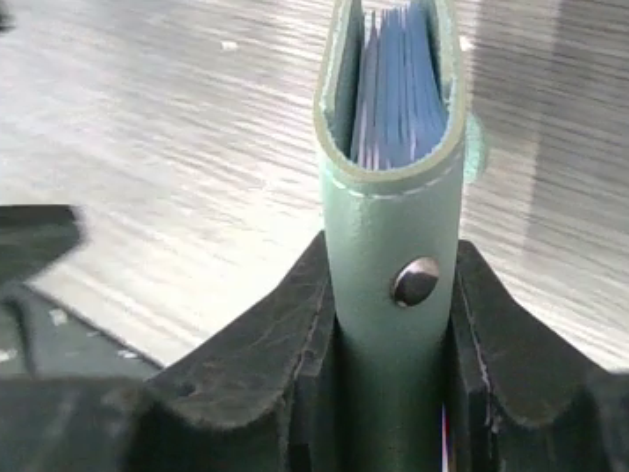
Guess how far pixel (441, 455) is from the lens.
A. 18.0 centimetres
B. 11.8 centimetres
B.
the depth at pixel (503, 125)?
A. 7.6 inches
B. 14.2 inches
A.
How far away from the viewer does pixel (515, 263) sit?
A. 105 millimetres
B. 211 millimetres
B.
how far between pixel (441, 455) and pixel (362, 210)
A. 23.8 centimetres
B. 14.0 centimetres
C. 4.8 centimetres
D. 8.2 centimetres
C.
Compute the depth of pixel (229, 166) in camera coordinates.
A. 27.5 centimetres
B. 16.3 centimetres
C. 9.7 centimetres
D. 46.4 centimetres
A.
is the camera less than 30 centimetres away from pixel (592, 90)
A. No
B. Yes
B.
